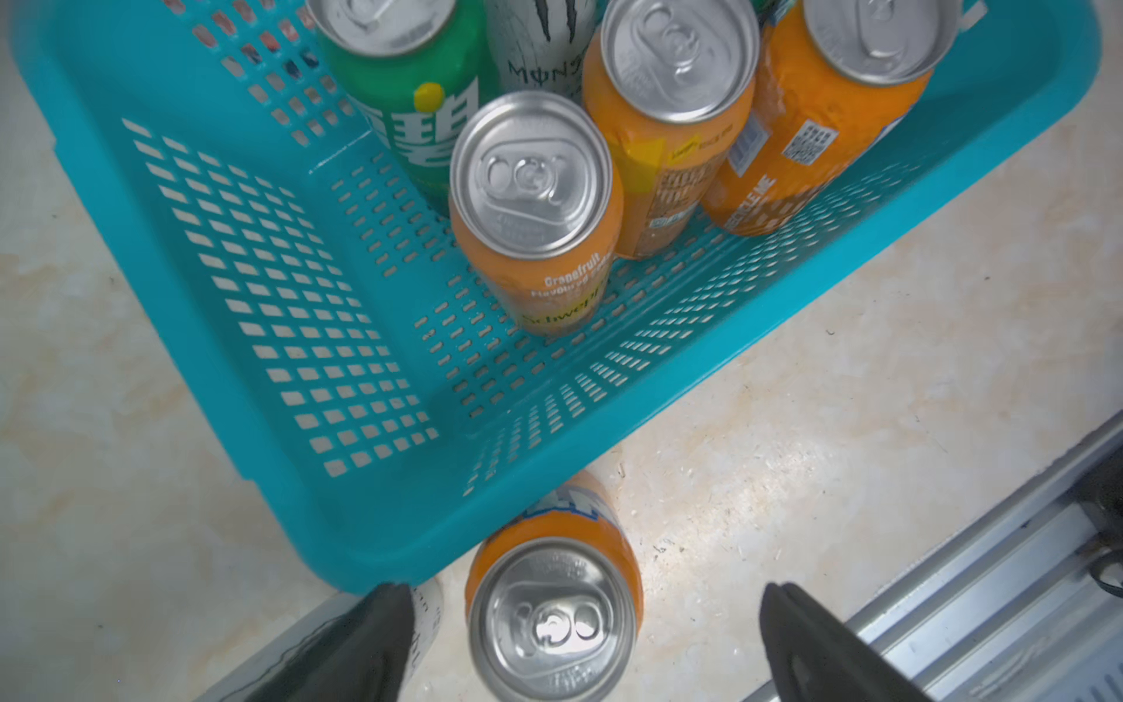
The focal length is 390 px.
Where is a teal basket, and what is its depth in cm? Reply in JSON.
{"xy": [399, 417], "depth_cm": 20.3}
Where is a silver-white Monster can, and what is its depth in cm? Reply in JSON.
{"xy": [540, 33], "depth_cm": 17.9}
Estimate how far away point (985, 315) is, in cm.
24.6
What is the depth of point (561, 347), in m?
0.237
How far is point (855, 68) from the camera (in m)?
0.131
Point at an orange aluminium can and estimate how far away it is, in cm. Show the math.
Position in the image: (536, 198)
Edge pixels: (451, 214), (622, 214)
Span in pixels = 622 − 451 = 171 px
True span ≈ 5.7 cm
Depth = focal length × true span ÷ span in pixels = 390 × 5.7 ÷ 171 = 13.0 cm
